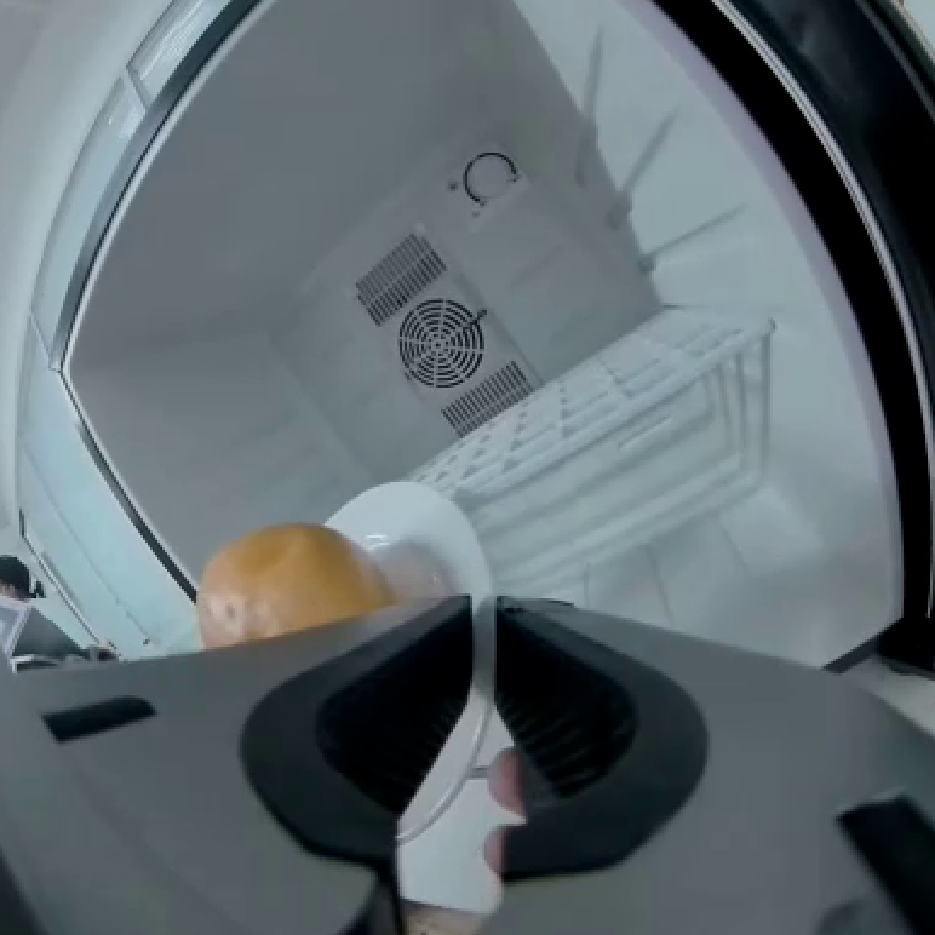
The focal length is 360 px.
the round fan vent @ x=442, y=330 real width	8 centimeters
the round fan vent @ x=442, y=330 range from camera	32 centimeters
